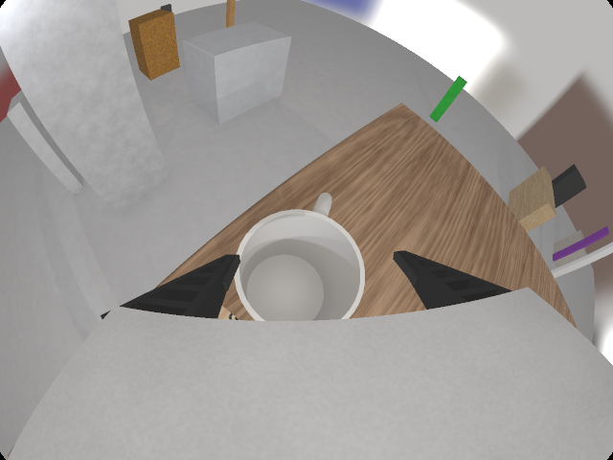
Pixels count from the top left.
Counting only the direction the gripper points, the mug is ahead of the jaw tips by nine centimetres.
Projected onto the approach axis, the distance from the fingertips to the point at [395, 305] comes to seven centimetres.
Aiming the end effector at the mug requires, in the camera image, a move down.
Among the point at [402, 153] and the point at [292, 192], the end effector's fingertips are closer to the point at [292, 192].
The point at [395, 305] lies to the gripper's right.
